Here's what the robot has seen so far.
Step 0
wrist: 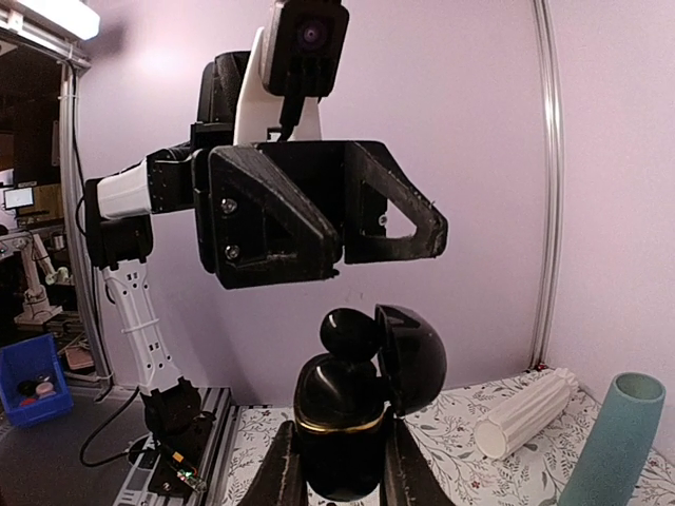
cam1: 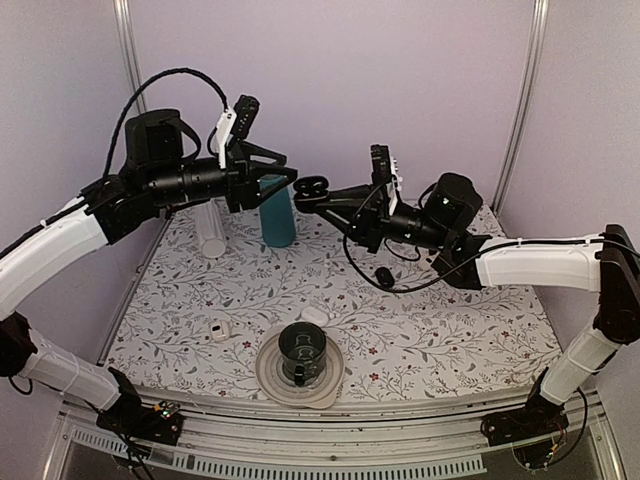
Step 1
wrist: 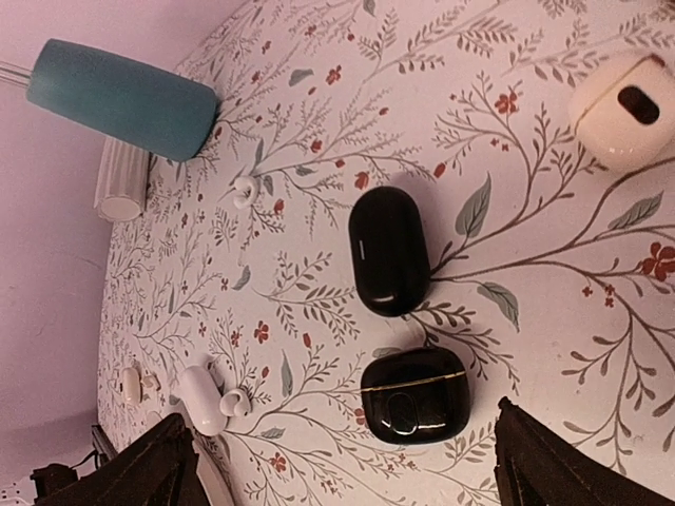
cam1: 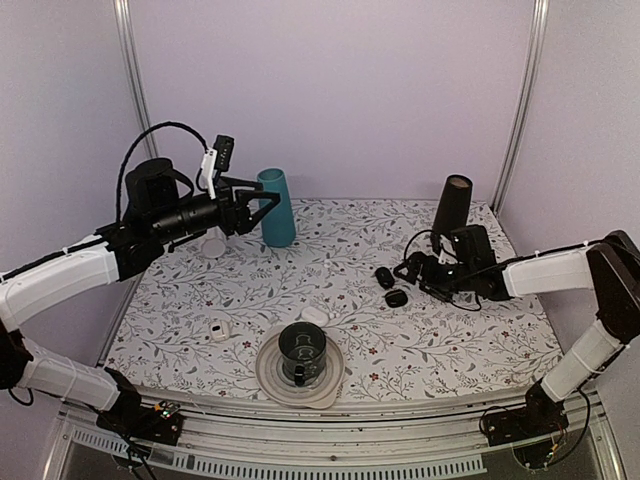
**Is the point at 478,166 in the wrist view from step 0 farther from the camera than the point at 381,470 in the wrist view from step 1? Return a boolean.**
True

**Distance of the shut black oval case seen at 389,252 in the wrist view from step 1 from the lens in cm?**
Around 16.6 centimetres.

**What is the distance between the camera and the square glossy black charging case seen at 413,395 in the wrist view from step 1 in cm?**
Around 14.3 centimetres.

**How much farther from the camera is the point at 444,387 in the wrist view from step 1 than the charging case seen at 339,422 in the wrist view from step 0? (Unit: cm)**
6.6 centimetres.

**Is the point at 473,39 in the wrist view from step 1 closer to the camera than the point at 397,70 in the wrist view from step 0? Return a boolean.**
True

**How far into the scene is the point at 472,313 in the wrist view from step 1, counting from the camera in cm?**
Around 15.6 centimetres.

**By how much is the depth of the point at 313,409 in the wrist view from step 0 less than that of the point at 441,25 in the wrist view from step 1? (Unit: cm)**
11.8 centimetres.

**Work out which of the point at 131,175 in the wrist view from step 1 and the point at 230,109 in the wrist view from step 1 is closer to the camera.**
The point at 230,109 in the wrist view from step 1.

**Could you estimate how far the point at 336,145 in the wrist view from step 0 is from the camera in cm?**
Around 18.2 centimetres.

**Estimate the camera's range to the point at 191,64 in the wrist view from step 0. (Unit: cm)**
Around 58.7 centimetres.

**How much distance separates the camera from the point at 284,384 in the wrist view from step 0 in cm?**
Around 73.6 centimetres.

